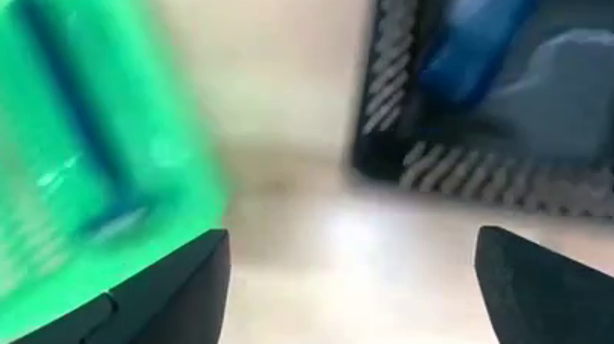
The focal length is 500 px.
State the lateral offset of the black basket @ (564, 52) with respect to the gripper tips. Right: 7.8 centimeters
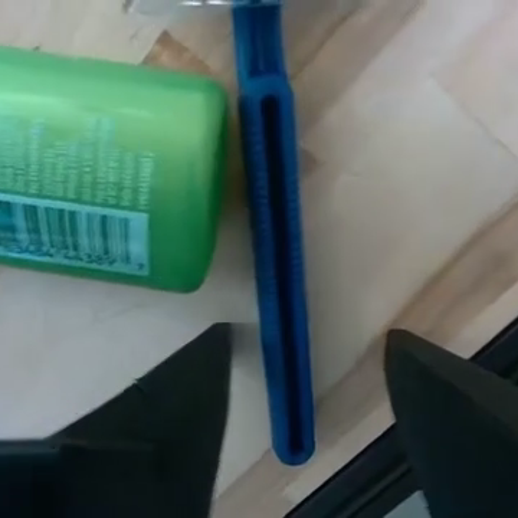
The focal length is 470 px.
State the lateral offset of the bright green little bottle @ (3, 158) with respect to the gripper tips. Left: 5.0 centimeters
